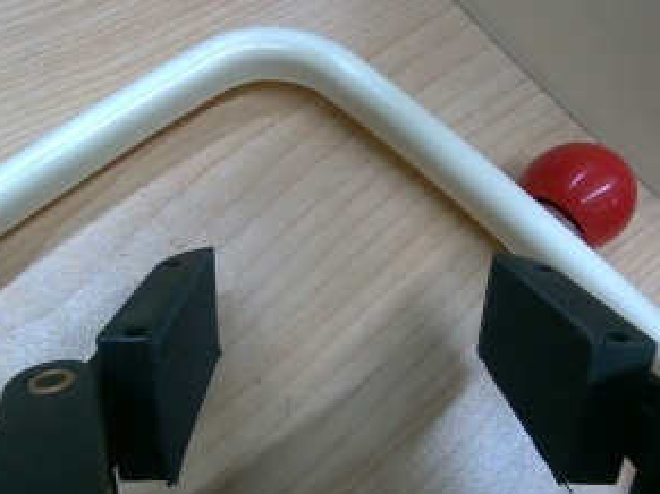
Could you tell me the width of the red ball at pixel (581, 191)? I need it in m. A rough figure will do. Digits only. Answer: 0.02
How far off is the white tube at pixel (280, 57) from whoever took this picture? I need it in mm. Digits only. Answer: 114
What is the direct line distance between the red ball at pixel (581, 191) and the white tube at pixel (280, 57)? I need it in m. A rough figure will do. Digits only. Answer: 0.07
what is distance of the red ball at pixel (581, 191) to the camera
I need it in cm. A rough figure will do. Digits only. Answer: 11
